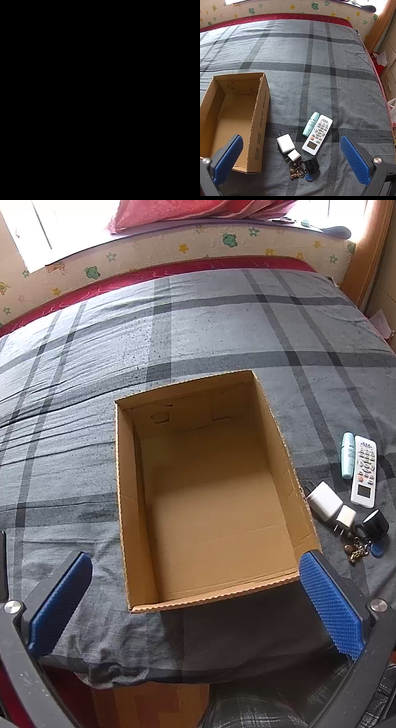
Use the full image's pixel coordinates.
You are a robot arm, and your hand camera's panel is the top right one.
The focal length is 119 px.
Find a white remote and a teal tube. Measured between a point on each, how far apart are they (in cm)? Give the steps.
White remote: pixel (317, 134), depth ≈ 35.8 cm
Teal tube: pixel (311, 123), depth ≈ 37.3 cm
Offset in the image plane ≈ 3.8 cm
Depth offset = 37.3 − 35.8 = 1.5 cm
Distance = √(offset in the image plane² + depth offset²) = √(3.8² + 1.5²) = 4.1 cm
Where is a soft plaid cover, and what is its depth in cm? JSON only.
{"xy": [314, 59], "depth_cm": 55.8}
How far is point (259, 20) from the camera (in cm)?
92.8
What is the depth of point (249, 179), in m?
0.29
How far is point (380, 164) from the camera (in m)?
0.06
